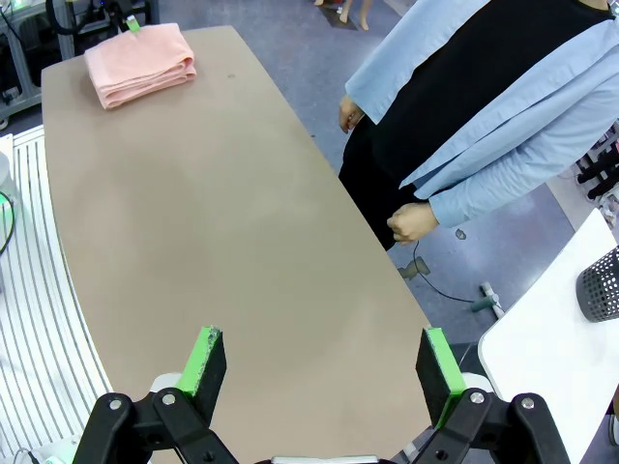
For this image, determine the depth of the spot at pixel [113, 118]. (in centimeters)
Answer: It's about 67.4cm away.
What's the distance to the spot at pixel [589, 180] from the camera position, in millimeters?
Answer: 2981mm from the camera.
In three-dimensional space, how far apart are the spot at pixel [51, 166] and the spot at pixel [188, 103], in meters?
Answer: That's roughly 0.348m.
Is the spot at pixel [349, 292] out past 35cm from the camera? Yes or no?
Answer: yes
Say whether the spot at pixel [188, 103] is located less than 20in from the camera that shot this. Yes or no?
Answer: no
